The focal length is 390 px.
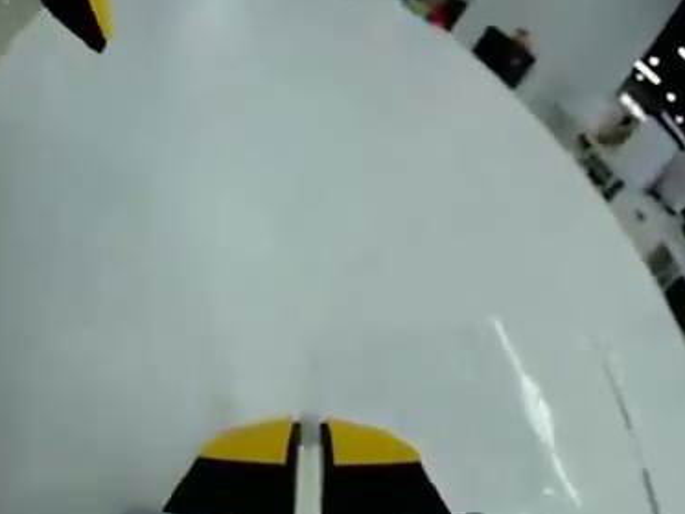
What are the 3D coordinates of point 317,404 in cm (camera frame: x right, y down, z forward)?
(-1.1, 7.1, 17.9)

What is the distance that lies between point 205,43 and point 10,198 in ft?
0.895

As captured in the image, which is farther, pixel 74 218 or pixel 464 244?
pixel 464 244

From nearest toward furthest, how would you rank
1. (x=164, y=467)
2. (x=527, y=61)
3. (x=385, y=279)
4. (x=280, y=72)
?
(x=164, y=467), (x=385, y=279), (x=280, y=72), (x=527, y=61)

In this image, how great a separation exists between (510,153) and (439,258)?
41.0 cm

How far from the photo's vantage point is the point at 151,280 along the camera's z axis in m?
0.172

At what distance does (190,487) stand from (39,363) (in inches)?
4.17

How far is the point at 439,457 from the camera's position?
19.2 cm

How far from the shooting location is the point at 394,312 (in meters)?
0.242

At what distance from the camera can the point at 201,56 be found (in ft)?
1.051

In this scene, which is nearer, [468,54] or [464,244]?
[464,244]

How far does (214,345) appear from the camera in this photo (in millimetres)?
170

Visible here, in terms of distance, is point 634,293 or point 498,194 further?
point 634,293

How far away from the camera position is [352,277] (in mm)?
243

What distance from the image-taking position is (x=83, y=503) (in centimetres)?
10.0

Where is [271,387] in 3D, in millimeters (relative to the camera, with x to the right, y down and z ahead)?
(-32, 61, 172)

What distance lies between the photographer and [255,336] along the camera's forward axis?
18.4cm

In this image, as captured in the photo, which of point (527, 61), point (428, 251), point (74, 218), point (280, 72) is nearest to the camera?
point (74, 218)

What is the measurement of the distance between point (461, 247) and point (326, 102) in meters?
0.196

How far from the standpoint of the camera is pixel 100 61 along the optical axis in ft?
0.803

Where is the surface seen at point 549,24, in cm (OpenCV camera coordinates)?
(133.3, -139.0, 185.8)

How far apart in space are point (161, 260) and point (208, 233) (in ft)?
0.113

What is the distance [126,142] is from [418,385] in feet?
0.765
